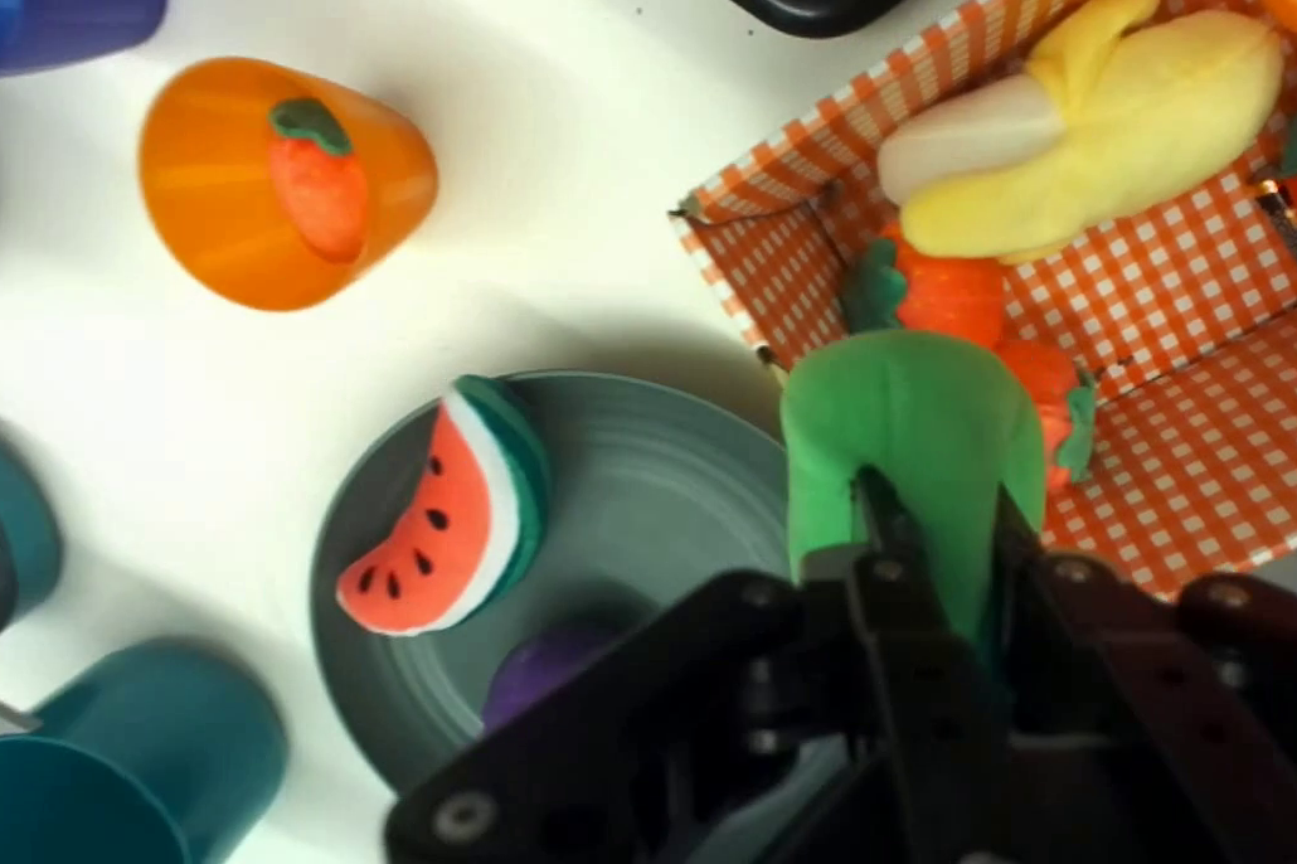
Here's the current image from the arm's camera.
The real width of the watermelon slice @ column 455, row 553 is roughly 50 millimetres.
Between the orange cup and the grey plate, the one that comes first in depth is the orange cup.
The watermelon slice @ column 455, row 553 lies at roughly 346 millimetres from the camera.
